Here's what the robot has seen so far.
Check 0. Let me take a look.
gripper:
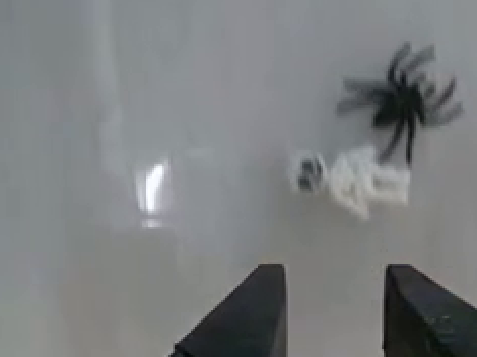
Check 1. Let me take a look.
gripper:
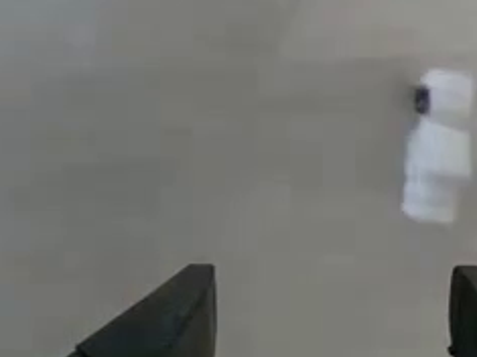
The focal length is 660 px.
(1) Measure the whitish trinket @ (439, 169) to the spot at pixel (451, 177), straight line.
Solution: Around 4 mm
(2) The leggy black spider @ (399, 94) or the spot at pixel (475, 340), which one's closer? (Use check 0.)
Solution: The spot at pixel (475, 340)
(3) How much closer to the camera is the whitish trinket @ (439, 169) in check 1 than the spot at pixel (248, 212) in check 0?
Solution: 32 mm
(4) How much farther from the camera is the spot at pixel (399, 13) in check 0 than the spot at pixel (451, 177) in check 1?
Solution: 32 mm
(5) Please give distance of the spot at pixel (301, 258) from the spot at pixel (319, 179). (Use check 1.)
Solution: Around 21 mm
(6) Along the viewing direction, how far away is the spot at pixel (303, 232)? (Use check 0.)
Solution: Around 191 mm
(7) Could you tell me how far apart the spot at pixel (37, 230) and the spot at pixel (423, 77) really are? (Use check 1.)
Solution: Around 98 mm
